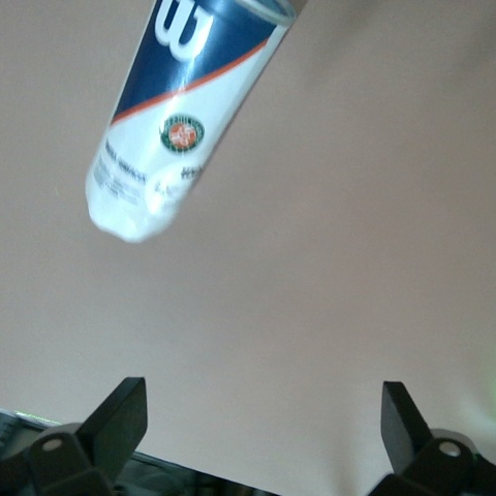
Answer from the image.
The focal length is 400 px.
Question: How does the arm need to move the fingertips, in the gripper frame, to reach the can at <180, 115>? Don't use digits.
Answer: left six centimetres, up fourteen centimetres, forward ten centimetres

